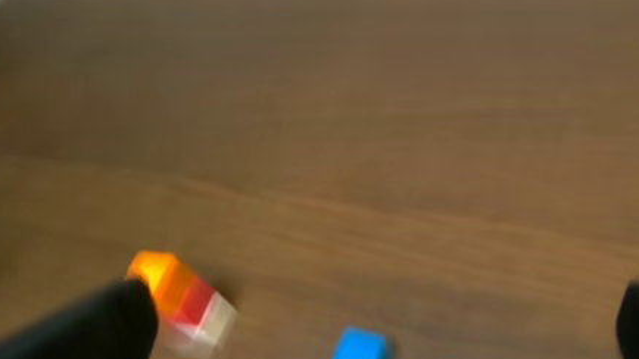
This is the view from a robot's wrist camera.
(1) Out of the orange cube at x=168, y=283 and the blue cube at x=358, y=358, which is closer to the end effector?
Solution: That's the blue cube.
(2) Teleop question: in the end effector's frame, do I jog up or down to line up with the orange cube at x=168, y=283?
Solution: Move the gripper down.
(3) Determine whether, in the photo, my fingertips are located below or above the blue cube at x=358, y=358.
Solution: The fingertips appear above the blue cube at x=358, y=358 in the photo.
